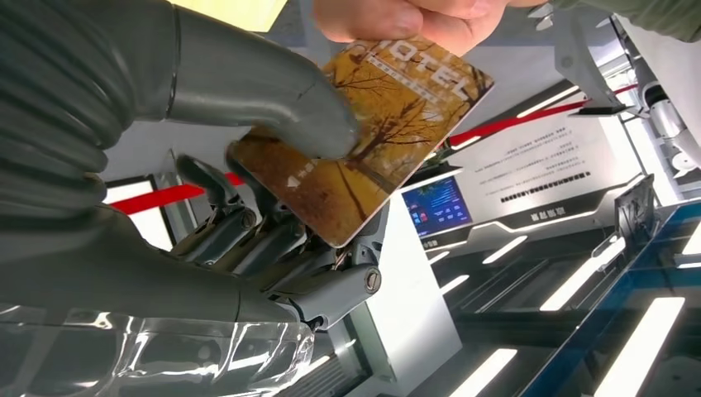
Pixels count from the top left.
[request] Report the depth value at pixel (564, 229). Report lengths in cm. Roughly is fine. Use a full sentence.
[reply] Relative to the camera, pixel (564, 229) sits at a depth of 595 cm.
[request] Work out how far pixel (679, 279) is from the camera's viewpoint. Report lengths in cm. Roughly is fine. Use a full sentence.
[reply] From the viewpoint of this photo, pixel (679, 279) is 335 cm away.
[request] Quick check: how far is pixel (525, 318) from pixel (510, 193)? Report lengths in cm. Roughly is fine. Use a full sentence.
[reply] The distance separating pixel (525, 318) and pixel (510, 193) is roughly 338 cm.
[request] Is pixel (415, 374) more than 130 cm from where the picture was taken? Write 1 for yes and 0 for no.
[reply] 1
